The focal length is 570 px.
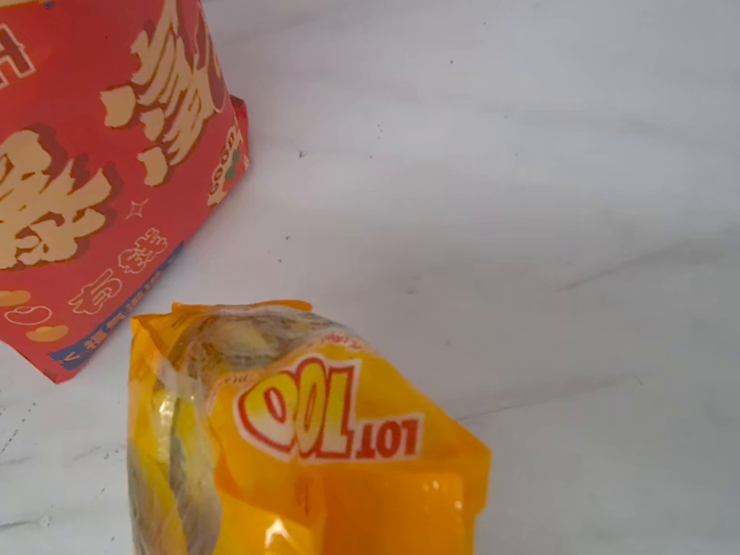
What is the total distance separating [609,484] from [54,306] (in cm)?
27.7

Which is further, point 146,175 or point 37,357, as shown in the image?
point 37,357

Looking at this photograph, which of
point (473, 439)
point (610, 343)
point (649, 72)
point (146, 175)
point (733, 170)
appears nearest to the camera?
point (473, 439)

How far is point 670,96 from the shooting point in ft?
1.109

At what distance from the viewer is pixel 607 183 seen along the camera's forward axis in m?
0.324

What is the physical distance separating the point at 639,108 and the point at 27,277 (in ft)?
1.052

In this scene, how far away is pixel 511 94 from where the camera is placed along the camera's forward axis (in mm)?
353

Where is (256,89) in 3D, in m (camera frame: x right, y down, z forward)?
(-0.078, -0.113, 0.384)

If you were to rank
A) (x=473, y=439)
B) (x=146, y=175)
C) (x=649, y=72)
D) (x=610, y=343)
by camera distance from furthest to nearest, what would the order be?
1. (x=649, y=72)
2. (x=610, y=343)
3. (x=146, y=175)
4. (x=473, y=439)

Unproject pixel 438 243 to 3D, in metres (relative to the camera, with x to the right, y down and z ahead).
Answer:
(0.034, -0.016, 0.325)

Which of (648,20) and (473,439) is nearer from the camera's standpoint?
(473,439)

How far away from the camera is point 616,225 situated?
31.6 cm

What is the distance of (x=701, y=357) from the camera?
286 mm

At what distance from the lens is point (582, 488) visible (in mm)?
271

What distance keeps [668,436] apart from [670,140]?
0.469 ft

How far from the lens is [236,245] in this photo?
344 millimetres

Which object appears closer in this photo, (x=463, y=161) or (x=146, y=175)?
(x=146, y=175)

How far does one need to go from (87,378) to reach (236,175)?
14.7cm

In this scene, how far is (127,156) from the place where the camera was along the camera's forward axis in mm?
238

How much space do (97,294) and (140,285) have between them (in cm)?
3.3

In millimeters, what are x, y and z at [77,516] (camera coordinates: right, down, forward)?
(-169, 128, 296)

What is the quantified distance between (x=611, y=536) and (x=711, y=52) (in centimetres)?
24.1

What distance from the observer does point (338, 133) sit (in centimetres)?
36.2
